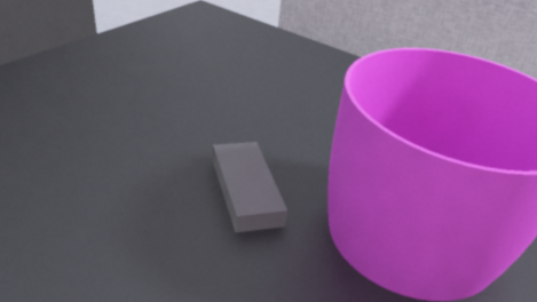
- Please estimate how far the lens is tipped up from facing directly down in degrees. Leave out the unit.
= 56
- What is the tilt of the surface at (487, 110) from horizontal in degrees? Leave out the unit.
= 88
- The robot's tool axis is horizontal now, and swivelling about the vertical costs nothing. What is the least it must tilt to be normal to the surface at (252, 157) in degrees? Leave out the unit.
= 90
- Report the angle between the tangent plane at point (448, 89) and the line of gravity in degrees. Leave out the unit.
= 1
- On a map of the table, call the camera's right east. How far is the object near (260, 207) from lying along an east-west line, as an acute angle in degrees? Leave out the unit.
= 74
